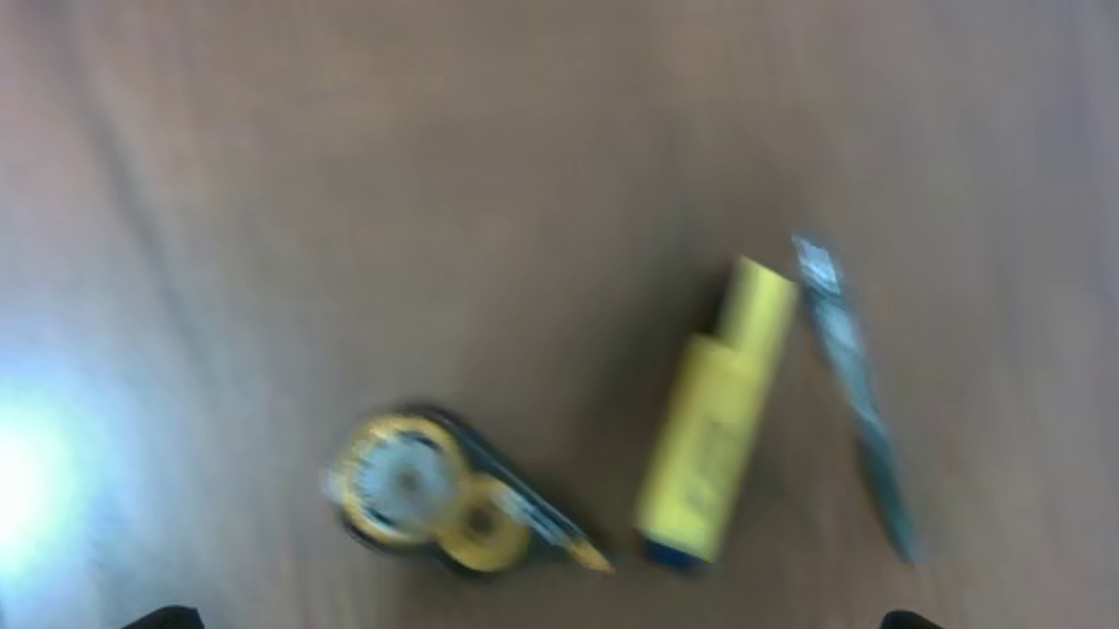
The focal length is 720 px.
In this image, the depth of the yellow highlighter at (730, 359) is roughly 26.2cm.
